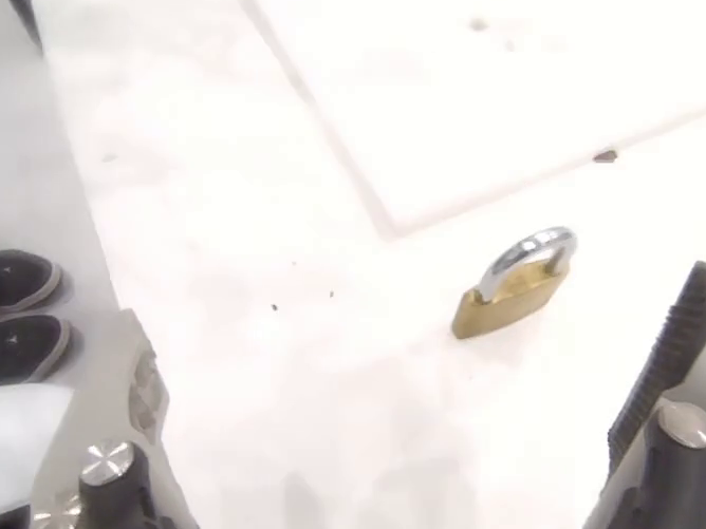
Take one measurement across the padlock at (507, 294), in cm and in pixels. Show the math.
Physical size ≈ 6.2 cm
Opposite edges: (463, 339), (571, 232)
Apparent size = √((571 − 463)² + (339 − 232)²) = 152 px
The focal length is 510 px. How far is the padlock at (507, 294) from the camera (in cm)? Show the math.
Distance = focal length × physical size ÷ apparent size = 510 × 6.2 ÷ 152 = 20.8 cm
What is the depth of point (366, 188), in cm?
24.3
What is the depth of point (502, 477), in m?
0.193
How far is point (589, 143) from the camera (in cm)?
26.7
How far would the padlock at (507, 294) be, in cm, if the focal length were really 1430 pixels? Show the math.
Distance = focal length × physical size ÷ apparent size = 1430 × 6.2 ÷ 152 = 58.3 cm
